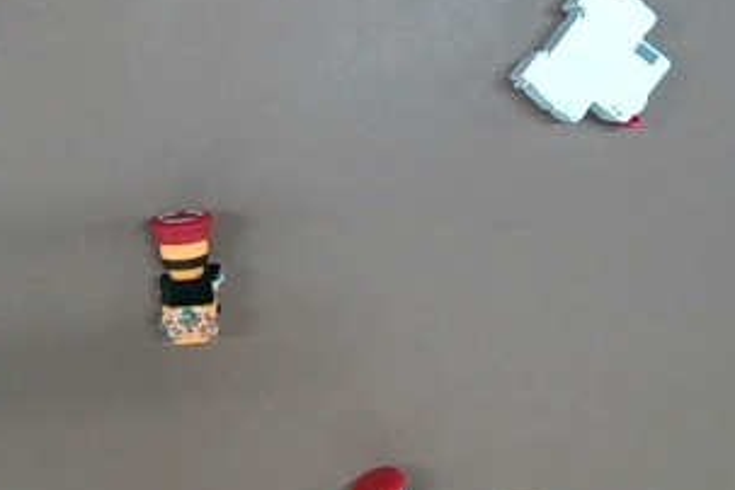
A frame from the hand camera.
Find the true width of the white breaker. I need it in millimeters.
69
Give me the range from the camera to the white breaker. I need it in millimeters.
541
